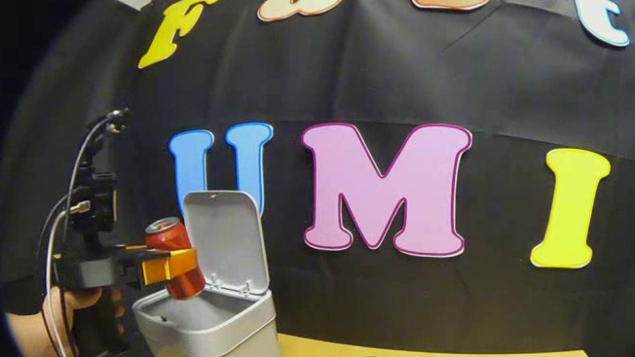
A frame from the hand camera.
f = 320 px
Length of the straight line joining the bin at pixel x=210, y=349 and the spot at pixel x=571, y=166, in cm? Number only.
79.3

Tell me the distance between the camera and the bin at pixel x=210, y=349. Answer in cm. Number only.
36.2

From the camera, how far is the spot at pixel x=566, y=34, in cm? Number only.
52.8

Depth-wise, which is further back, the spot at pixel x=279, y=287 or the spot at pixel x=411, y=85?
spot at pixel x=279, y=287

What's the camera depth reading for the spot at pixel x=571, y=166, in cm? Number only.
52.2

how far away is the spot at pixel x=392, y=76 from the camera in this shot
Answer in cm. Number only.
67.0

